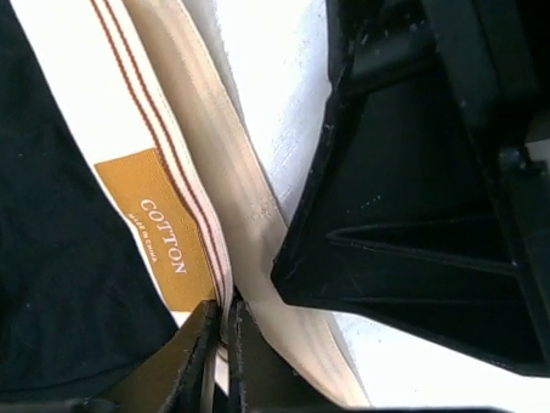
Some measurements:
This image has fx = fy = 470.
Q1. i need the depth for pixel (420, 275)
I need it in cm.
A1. 10.3 cm

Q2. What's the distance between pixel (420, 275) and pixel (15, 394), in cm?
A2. 15.8 cm

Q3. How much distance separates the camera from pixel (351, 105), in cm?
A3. 8.5 cm

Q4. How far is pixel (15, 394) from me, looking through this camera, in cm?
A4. 17.1 cm

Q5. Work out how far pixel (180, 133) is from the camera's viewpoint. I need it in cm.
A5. 12.7 cm

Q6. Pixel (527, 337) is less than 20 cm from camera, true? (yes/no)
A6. Yes

